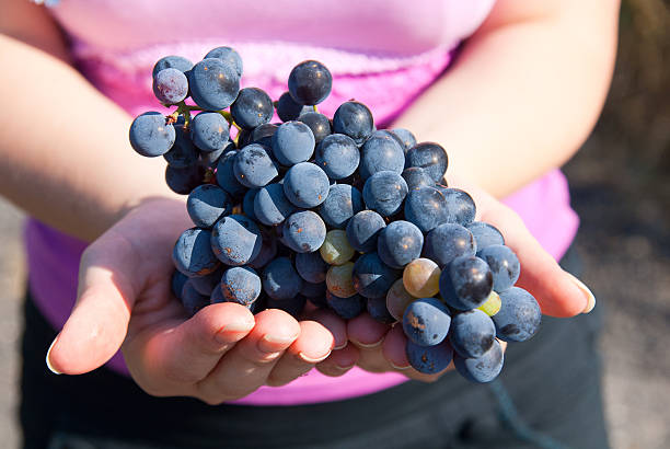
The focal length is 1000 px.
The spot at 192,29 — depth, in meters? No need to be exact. 0.41 m
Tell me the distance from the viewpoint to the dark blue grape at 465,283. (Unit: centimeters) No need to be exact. 29 cm
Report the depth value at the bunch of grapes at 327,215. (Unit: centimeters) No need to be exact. 32 cm
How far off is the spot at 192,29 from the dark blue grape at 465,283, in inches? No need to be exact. 7 in
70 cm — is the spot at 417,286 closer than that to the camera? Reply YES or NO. YES
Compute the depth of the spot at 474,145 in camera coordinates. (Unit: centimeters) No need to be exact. 40 cm
